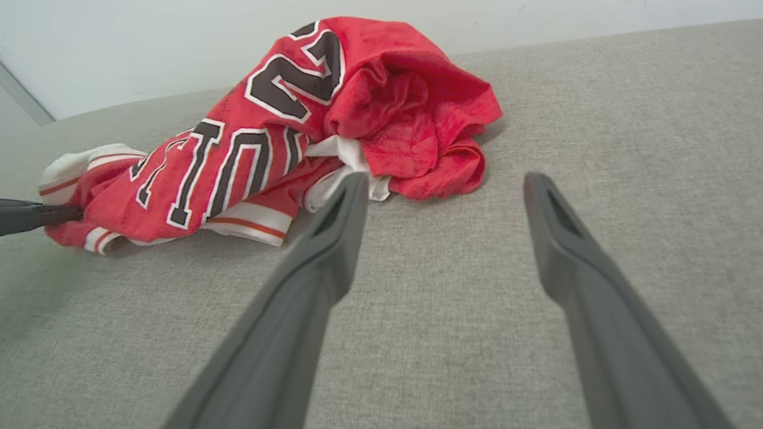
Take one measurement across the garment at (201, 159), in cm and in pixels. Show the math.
Actual size ≈ 31.5 cm
Endpoints: (45, 202), (485, 81)
Size in pixels = √((485 − 45)² + (202 − 81)²) = 456 px
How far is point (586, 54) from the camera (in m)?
0.368
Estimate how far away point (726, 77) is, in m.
0.293
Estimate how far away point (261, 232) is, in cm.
22.9
